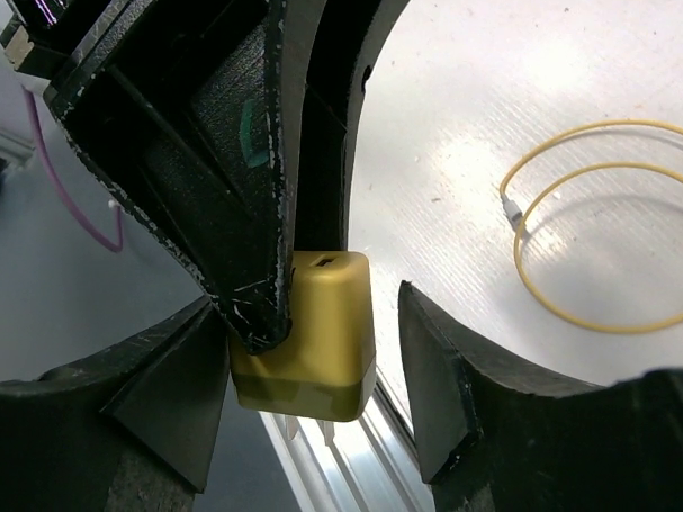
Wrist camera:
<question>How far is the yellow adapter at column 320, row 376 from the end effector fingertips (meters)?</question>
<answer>0.037</answer>
